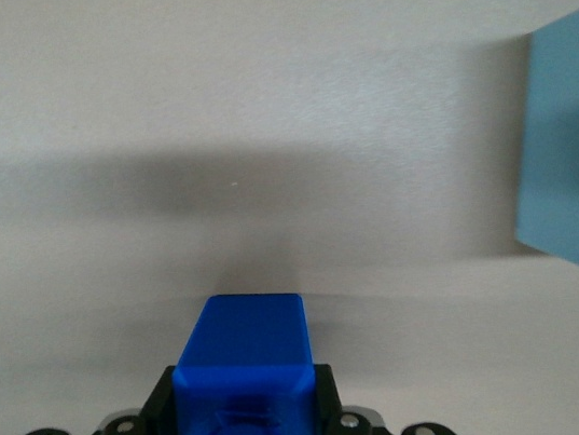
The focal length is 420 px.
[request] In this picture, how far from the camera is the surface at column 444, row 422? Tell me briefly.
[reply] About 8.4 inches from the camera.
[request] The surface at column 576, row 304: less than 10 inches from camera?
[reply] Yes
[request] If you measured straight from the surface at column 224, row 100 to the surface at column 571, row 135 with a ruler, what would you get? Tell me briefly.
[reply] Roughly 5.4 inches.
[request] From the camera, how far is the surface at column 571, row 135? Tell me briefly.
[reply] Looks like 5.9 inches.
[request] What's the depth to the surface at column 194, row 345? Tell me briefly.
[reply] About 5.9 inches.
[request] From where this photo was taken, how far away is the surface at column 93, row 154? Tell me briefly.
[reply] Depth: 7.5 inches.
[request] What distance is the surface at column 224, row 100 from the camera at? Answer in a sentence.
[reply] It's roughly 7.3 inches from the lens.
